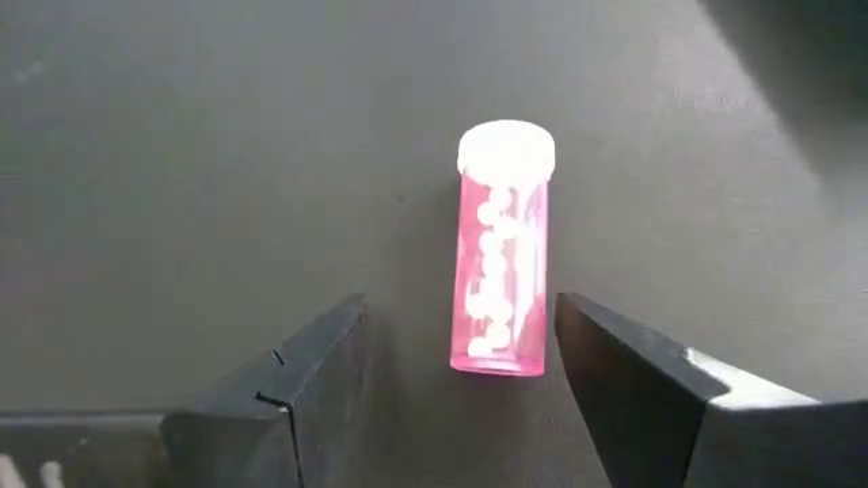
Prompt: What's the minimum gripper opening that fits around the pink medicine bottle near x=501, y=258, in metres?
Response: 0.022 m

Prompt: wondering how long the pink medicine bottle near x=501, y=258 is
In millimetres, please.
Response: 64 mm

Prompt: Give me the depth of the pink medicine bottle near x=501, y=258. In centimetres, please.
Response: 10.4 cm

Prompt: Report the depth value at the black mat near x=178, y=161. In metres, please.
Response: 0.140 m

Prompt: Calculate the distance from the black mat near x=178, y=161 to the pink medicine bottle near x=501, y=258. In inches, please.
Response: 4.2 in

